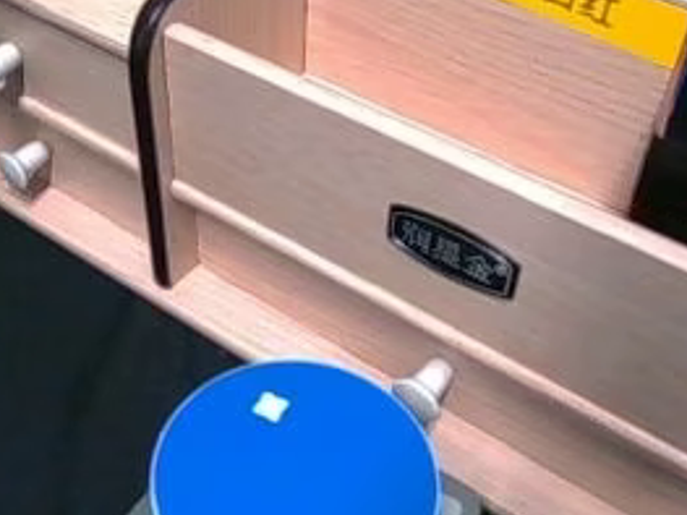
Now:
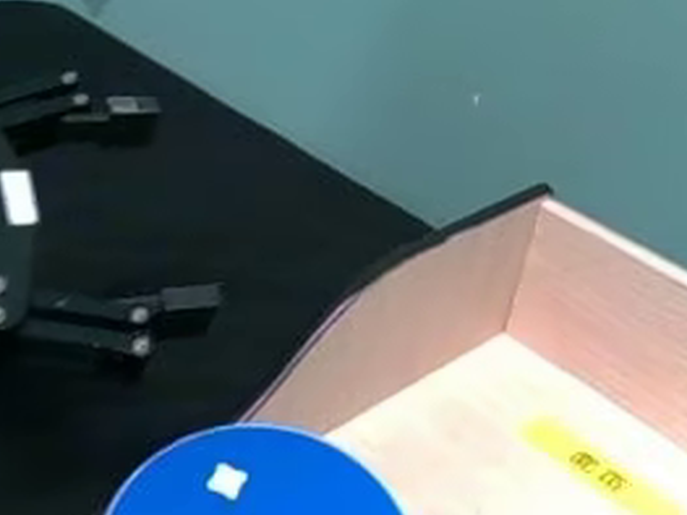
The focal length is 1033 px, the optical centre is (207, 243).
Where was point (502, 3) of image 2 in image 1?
out of view
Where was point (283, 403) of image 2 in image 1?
out of view
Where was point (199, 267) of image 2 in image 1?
out of view
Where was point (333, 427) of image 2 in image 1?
out of view
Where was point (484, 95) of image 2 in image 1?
out of view
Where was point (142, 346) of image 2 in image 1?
out of view
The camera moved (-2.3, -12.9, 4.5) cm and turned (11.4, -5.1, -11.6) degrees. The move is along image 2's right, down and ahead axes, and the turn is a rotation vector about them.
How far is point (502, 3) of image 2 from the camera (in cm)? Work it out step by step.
Same point in image 1: out of view, so can't triangulate
Estimated depth ≈ 48.9 cm
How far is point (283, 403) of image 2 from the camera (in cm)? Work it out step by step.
Same point in image 1: out of view, so can't triangulate
Estimated depth ≈ 28.5 cm
